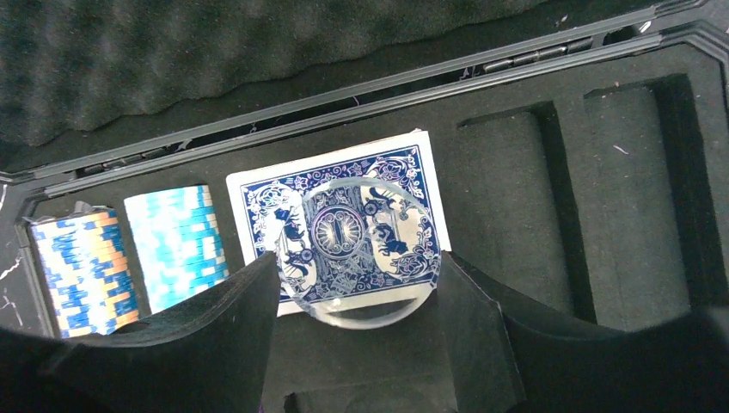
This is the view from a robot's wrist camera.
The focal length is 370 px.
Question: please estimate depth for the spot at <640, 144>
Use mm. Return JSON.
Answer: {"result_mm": 167}

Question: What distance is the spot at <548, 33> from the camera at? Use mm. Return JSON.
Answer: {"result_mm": 145}

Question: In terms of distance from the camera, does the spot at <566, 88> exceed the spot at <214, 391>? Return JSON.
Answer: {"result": true}

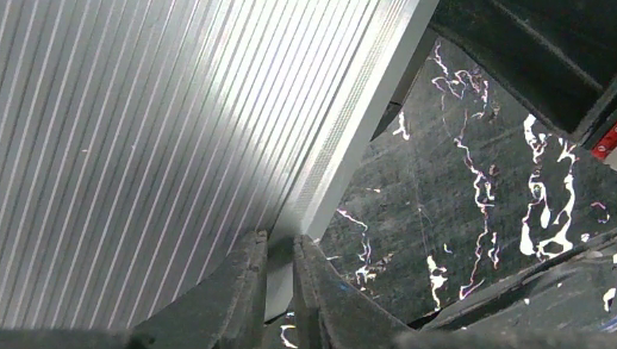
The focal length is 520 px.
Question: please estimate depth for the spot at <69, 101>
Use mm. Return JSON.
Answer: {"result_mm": 116}

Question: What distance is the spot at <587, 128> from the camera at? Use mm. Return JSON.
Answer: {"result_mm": 159}

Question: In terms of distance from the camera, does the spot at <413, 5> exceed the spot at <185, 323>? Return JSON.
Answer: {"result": true}

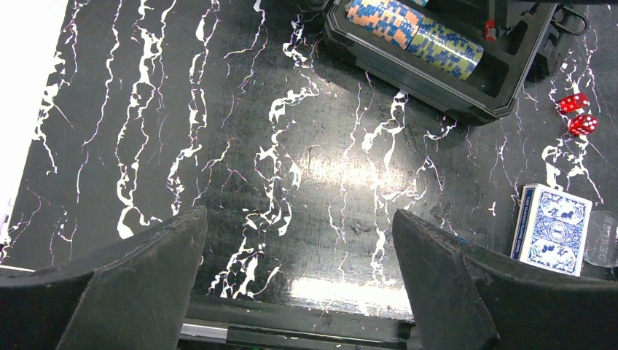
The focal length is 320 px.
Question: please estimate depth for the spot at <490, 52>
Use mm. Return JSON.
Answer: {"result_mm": 321}

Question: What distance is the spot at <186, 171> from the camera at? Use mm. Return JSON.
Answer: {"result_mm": 333}

